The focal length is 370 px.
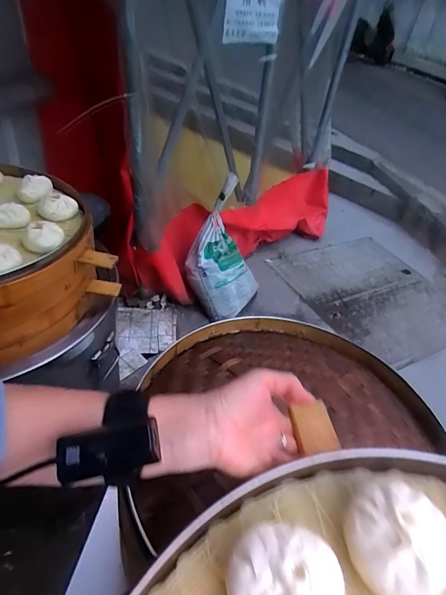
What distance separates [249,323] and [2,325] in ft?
1.427

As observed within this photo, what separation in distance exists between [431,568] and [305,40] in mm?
2304

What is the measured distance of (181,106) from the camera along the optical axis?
77.36 inches

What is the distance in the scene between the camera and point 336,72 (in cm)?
232.7

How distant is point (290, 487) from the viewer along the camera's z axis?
12.95 inches

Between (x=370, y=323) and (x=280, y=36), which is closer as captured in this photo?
(x=280, y=36)

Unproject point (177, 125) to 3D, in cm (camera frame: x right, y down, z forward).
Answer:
(-26.7, -101.4, 217.6)

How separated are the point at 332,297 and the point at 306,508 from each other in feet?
6.677

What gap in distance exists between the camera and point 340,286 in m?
2.359

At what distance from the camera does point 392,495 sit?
28.8 centimetres

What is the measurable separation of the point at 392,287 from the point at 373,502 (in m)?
2.395

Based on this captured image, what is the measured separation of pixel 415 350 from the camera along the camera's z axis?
199.7 centimetres

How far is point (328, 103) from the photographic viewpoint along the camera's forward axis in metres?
2.459

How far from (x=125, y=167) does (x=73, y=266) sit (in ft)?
4.071

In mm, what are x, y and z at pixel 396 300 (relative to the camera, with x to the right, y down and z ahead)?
(1092, 20, 2330)

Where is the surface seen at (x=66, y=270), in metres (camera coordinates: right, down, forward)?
(-0.293, -0.050, 0.690)

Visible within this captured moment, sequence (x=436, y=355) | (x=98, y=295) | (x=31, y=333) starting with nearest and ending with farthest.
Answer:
(x=31, y=333)
(x=98, y=295)
(x=436, y=355)

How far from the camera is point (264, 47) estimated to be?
1.759 meters

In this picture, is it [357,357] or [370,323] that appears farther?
[370,323]

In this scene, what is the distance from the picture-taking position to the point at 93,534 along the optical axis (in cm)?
66.0

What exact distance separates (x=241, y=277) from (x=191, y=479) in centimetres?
141.2

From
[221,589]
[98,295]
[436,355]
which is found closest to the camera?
[221,589]

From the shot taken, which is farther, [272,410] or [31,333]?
[31,333]
